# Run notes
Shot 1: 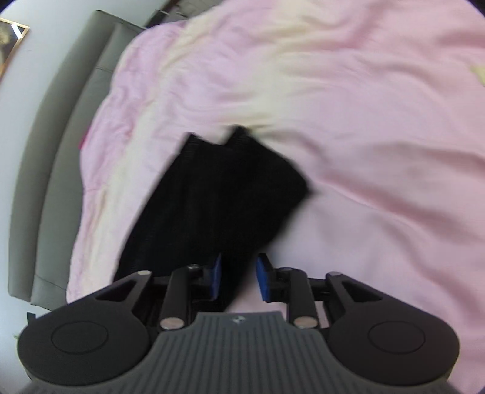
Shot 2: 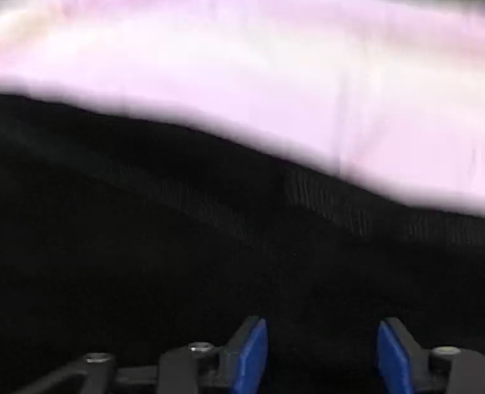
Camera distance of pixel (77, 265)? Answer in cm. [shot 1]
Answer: Estimated at 66.1 centimetres.
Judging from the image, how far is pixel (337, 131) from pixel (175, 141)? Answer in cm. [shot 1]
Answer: It comes to 25.9 centimetres.
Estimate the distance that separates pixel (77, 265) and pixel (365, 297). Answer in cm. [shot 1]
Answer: Approximately 91.3 centimetres.
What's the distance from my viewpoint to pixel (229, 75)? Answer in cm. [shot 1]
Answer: That's 29.6 centimetres.
